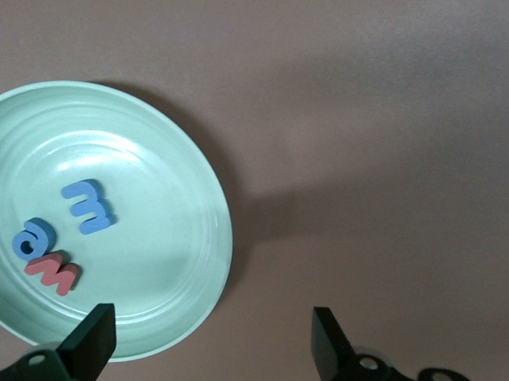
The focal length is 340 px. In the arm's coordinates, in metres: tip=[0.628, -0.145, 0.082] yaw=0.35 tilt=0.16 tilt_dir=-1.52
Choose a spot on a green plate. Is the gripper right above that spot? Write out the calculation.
Green plate: pixel (41, 137)
Spot straight below the gripper: (224, 270)
Offset right in the image ≈ -0.122 m
Offset up in the image ≈ 0.087 m
Image right, in the arm's axes = (cos(yaw), sin(yaw)) = (cos(0.35), sin(0.35)) = (0.939, 0.343)
Image up, in the arm's axes = (-sin(yaw), cos(yaw)) = (-0.343, 0.939)
Move = offset right · image right + offset up · image up = -0.122 · (0.939, 0.343) + 0.087 · (-0.343, 0.939) = (-0.144, 0.040) m
New position = tip + move = (0.628, -0.145) + (-0.144, 0.040) = (0.484, -0.105) m
Distance to move = √((-0.144)² + 0.040²) = 0.149 m
Lined up (within 0.02 m)? 0.149 ≥ 0.02, so no
